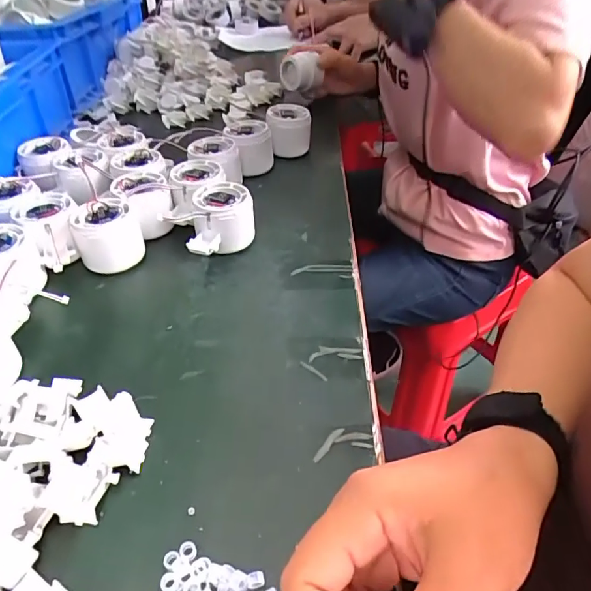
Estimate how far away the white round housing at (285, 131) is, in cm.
63.4
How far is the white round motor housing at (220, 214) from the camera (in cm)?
47.2
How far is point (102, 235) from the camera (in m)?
0.43
